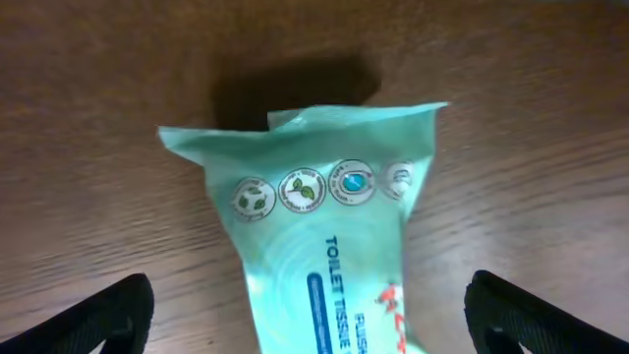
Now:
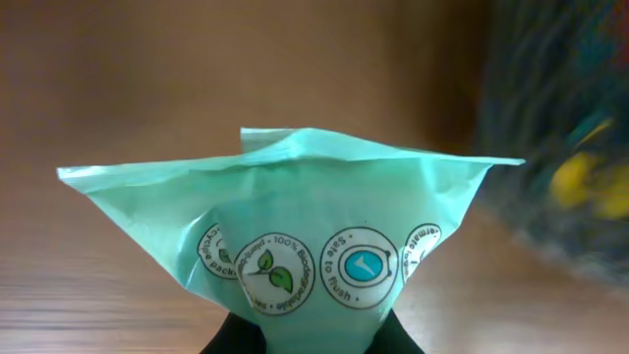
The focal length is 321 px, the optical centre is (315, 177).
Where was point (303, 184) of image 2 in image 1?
moved
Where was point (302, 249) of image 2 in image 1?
moved
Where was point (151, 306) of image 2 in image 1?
out of view
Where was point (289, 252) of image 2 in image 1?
moved
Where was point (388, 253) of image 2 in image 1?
moved
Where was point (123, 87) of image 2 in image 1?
out of view
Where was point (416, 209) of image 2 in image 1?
moved
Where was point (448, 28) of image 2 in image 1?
out of view
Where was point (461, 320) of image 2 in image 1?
[514, 217]
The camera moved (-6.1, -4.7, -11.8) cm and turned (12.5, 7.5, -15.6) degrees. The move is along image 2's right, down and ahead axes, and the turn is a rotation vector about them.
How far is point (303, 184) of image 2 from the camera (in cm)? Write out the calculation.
Match in image 1: it moved, so can't triangulate
Estimated depth ≈ 6.7 cm
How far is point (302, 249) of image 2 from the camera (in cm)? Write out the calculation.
Match in image 1: it moved, so can't triangulate
Estimated depth ≈ 6.5 cm
